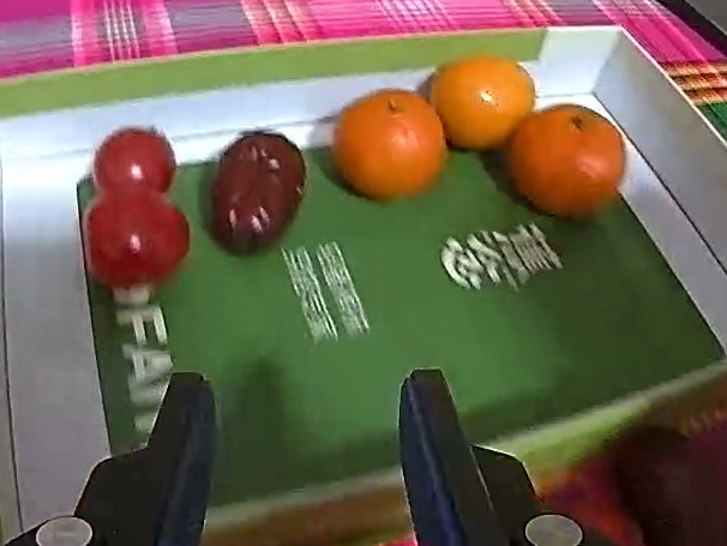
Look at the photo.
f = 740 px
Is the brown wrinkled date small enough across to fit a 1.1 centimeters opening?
no
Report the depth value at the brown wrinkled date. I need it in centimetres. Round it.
about 22 centimeters
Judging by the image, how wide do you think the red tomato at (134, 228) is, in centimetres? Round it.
about 3 centimeters
